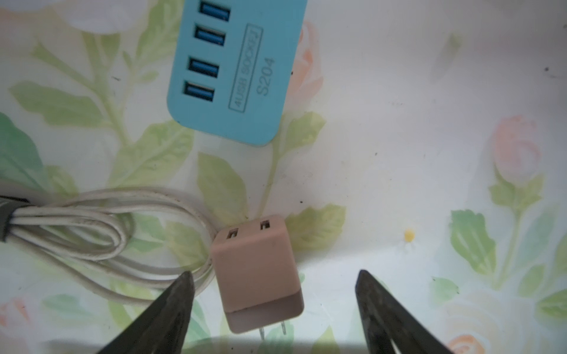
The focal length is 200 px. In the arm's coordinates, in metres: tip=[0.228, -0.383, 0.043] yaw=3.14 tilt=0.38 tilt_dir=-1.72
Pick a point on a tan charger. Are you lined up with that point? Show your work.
Tan charger: at (256, 269)
Where the gripper would land: (276, 275)
Error right in the picture: about -0.010 m
Error up in the picture: about 0.003 m
Picture right, in the arm's axes = (cos(yaw), sin(yaw)) = (cos(3.14), sin(3.14)) = (-1.000, 0.002)
Picture up, in the arm's axes = (-sin(yaw), cos(yaw)) = (-0.002, -1.000)
Move = error right * picture right + error up * picture up = -0.010 * (-1.000, 0.002) + 0.003 * (-0.002, -1.000) = (0.010, -0.003) m
New position = tip + move = (0.228, -0.383) + (0.010, -0.003) = (0.238, -0.386) m
Distance to move = sqrt(0.010^2 + (-0.003)^2) = 0.010 m
Lined up (within 0.02 m)? 0.010 < 0.02, so yes
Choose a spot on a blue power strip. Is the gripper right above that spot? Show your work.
Blue power strip: at (236, 70)
Where the gripper would land: (276, 275)
Error right in the picture: about -0.017 m
Error up in the picture: about 0.092 m
Picture right, in the arm's axes = (cos(yaw), sin(yaw)) = (cos(3.14), sin(3.14)) = (-1.000, 0.002)
Picture up, in the arm's axes = (-sin(yaw), cos(yaw)) = (-0.002, -1.000)
Move = error right * picture right + error up * picture up = -0.017 * (-1.000, 0.002) + 0.092 * (-0.002, -1.000) = (0.017, -0.092) m
New position = tip + move = (0.228, -0.383) + (0.017, -0.092) = (0.245, -0.475) m
Distance to move = sqrt(0.017^2 + (-0.092)^2) = 0.094 m
Lined up (within 0.02 m)? 0.094 >= 0.02, so no
